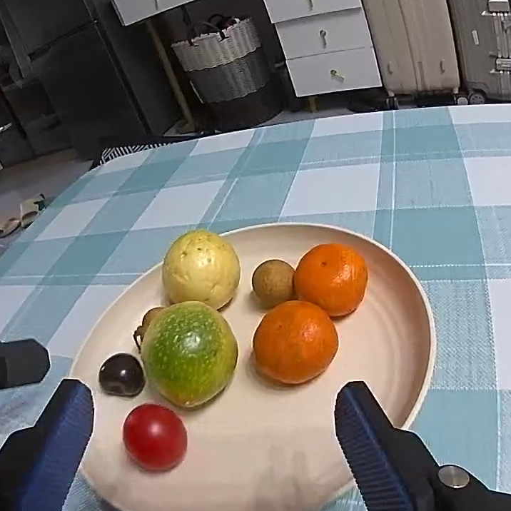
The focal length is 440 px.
Is the round orange fruit @ (294, 340) less than 1.6 centimetres wide from edge to edge?
(A) Yes (B) No
Answer:
B
To put the large green fruit @ (187, 346) where the round orange fruit @ (294, 340) is, should it go right or left in the photo?
(A) right (B) left
Answer:
A
Is the large green fruit @ (187, 346) wider than what fits between fingers that open to 8 centimetres?
(A) No (B) Yes
Answer:
A
In the photo, compared with the large green fruit @ (187, 346), is the plate @ (262, 462) down or up?
(A) up (B) down
Answer:
B
If the plate @ (262, 462) were slid to the round orange fruit @ (294, 340), which way would it move in the image, down or up?
(A) down (B) up
Answer:
B
